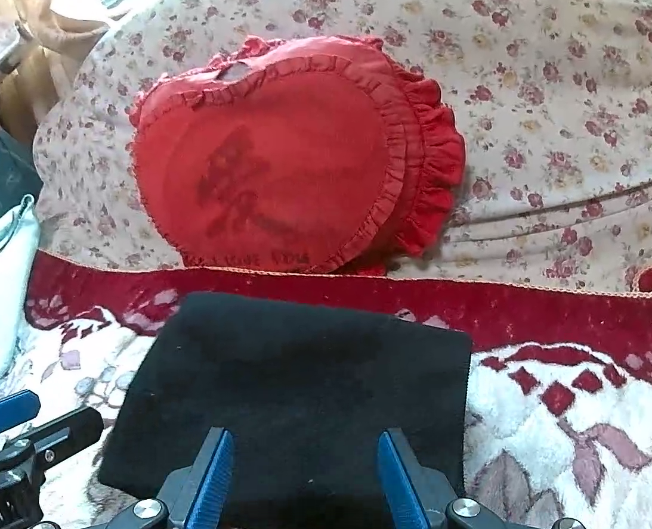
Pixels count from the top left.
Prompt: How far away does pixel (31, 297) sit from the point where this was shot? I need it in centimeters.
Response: From the viewpoint of this photo, pixel (31, 297) is 46.9 centimeters away.

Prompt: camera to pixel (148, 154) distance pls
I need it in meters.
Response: The camera sees pixel (148, 154) at a depth of 0.434 meters.

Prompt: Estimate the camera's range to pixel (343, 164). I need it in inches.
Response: The distance between the lens and pixel (343, 164) is 14.6 inches.

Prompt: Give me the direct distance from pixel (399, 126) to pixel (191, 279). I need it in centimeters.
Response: A string stretched from pixel (399, 126) to pixel (191, 279) would measure 29.8 centimeters.

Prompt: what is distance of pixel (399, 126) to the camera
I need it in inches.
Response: Seen from the camera, pixel (399, 126) lies at a depth of 13.9 inches.

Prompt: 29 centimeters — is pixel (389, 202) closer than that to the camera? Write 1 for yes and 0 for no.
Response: 0

